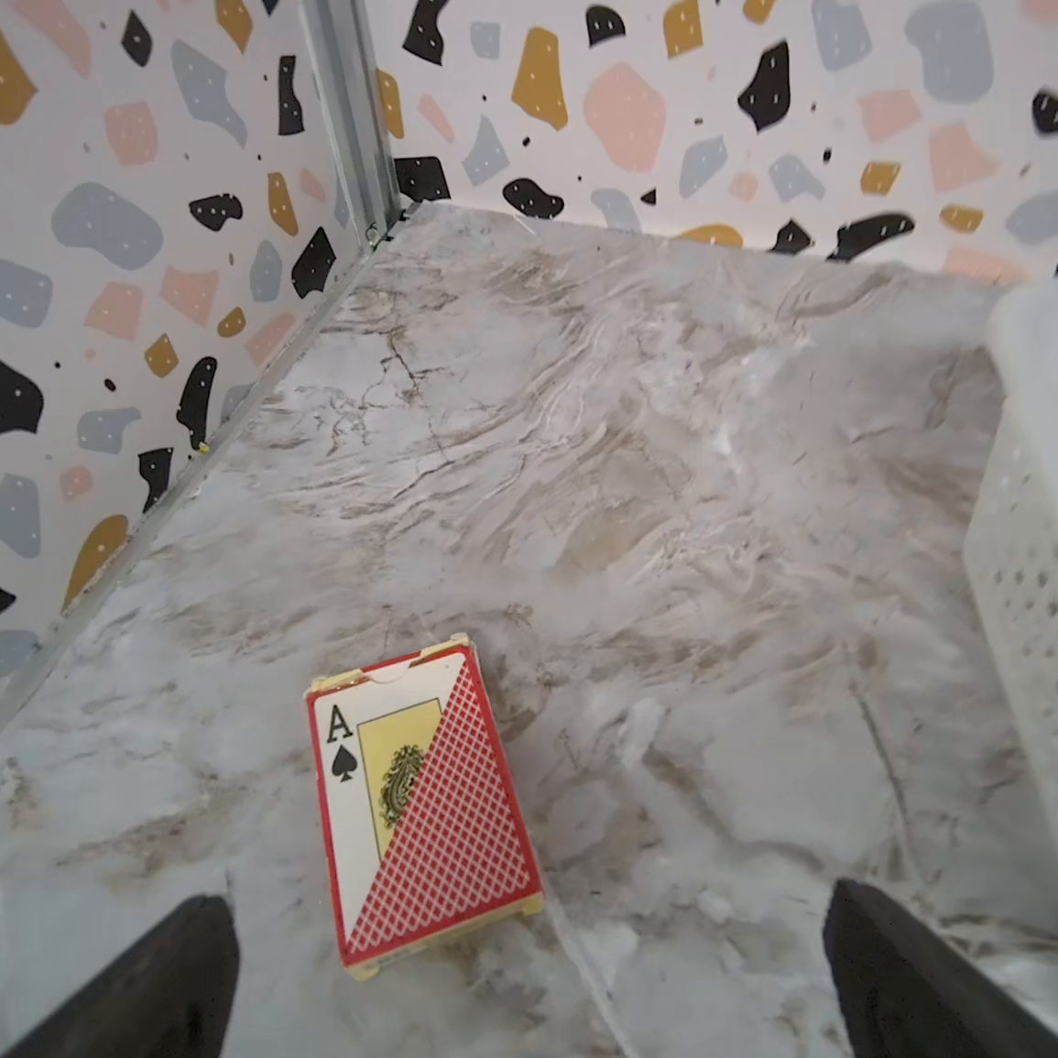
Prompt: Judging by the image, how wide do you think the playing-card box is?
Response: approximately 6.4 cm

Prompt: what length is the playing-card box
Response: approximately 9.1 cm

